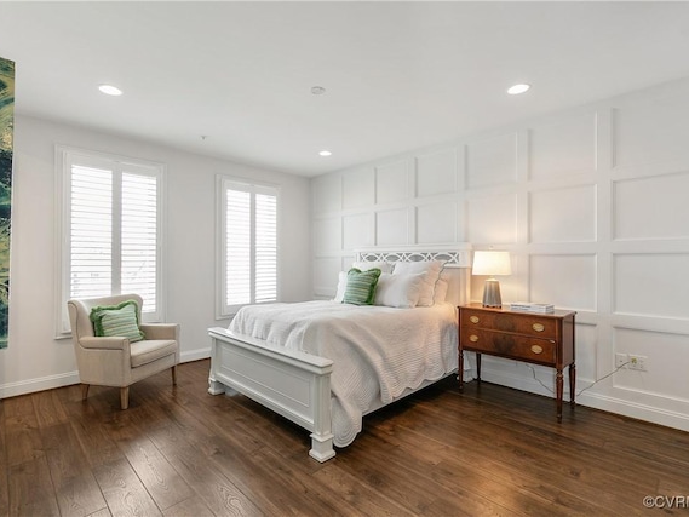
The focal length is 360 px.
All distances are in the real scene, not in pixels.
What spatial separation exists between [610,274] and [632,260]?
178 millimetres

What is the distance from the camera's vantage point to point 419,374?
318 cm

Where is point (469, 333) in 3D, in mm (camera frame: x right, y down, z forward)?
(1165, 706, 3429)

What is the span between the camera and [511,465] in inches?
88.3

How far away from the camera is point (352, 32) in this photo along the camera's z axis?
2.16 m

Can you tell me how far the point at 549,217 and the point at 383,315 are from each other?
1835mm

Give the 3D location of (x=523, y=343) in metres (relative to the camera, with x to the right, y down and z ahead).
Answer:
(1.50, 0.71, 3.08)

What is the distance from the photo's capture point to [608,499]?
6.39ft

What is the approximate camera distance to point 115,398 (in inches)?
127

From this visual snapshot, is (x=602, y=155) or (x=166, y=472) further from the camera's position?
(x=602, y=155)

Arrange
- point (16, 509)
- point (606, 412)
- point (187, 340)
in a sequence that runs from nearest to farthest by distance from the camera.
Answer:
point (16, 509), point (606, 412), point (187, 340)

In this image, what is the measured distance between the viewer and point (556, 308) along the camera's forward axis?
3383mm

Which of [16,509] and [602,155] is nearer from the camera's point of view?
[16,509]

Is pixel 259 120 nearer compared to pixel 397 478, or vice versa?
pixel 397 478

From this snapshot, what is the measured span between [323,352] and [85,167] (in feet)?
10.6

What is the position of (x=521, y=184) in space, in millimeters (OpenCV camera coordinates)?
(1713, -719, 3570)

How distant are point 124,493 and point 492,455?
2192 mm

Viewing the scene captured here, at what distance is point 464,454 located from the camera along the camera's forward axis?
2363 mm

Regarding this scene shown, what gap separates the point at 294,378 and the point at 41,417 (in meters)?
2.13

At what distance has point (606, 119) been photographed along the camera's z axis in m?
3.11

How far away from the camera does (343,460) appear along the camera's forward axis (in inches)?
89.3

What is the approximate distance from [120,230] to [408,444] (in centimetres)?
356

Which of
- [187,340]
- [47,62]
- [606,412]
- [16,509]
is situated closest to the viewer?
[16,509]
